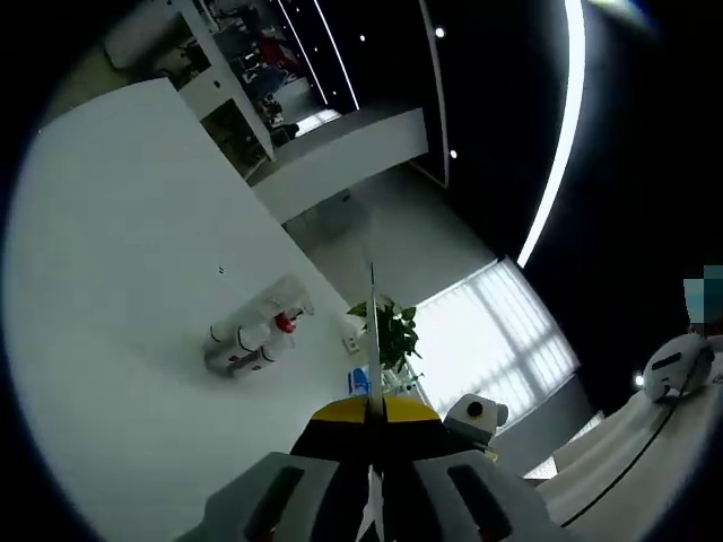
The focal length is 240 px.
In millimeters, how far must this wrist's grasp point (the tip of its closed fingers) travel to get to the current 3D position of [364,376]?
786

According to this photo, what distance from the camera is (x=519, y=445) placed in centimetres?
171.8

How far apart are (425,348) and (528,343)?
3.896 feet

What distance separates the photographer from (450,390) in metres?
2.195

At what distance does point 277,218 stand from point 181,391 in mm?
2716

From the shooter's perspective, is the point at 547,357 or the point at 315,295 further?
the point at 547,357

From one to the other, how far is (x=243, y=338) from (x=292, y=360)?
28.1 cm

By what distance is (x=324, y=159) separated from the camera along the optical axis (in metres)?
2.287

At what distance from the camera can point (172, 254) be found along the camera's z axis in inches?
10.83

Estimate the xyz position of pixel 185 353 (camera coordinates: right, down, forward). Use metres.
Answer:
(-0.240, 0.088, 0.229)

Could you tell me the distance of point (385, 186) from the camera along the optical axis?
135.97 inches

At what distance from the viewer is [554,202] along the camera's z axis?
137.0 cm

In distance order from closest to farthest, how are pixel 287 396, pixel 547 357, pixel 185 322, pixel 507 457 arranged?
pixel 185 322
pixel 287 396
pixel 507 457
pixel 547 357

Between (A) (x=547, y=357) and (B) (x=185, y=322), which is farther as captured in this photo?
(A) (x=547, y=357)

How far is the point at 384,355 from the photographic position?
1.071 meters

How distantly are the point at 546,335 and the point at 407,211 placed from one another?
2.416m

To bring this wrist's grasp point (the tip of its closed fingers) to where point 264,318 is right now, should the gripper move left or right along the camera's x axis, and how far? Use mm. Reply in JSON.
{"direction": "left", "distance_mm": 133}

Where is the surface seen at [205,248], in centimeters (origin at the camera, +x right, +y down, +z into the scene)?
(-32.5, -7.2, 37.8)

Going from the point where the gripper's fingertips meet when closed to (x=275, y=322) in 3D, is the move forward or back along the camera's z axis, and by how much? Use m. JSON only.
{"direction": "forward", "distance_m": 0.179}

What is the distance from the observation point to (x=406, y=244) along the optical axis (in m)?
2.972

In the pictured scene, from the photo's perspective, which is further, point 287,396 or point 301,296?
point 287,396

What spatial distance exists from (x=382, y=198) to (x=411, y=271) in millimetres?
1297

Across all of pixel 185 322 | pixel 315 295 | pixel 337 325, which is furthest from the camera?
pixel 337 325

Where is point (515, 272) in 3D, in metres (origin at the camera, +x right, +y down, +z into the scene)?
(1.757, -0.163, 2.551)

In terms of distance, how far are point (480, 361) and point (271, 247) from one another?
229.3cm

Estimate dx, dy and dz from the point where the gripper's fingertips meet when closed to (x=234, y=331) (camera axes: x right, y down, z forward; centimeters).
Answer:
(-17.4, 0.8, 14.2)

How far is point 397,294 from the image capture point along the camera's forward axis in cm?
272.7
